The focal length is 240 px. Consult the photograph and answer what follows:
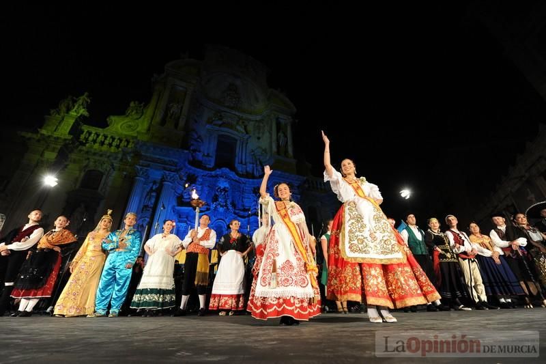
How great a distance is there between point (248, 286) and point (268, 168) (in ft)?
11.5

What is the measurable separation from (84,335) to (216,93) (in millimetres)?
18276

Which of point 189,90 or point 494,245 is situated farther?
point 189,90

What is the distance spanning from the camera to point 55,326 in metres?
2.24

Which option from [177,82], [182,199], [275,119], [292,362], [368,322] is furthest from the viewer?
[275,119]

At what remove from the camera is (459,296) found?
4.32m

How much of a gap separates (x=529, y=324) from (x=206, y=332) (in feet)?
8.03

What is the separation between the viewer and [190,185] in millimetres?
13219

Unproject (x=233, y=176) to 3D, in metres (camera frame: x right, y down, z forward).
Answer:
(-2.34, -0.33, 14.22)

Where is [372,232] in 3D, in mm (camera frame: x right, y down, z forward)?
(1128, 574, 2705)

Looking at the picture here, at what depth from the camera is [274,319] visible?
307 cm

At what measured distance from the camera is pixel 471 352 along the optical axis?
102cm

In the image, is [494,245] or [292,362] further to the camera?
[494,245]

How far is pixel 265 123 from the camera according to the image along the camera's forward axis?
18438 millimetres

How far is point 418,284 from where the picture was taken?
99.6 inches

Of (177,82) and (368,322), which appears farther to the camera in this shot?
(177,82)

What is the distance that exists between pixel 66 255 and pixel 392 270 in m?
7.36

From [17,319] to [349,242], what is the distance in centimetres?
437

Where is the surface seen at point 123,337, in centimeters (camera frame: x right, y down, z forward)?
(-98, 101, 156)

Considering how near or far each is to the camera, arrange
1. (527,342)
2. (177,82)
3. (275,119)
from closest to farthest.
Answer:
(527,342), (177,82), (275,119)

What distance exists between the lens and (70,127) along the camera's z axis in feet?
39.3

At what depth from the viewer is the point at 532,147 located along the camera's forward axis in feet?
34.4

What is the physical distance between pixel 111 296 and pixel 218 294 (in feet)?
6.13
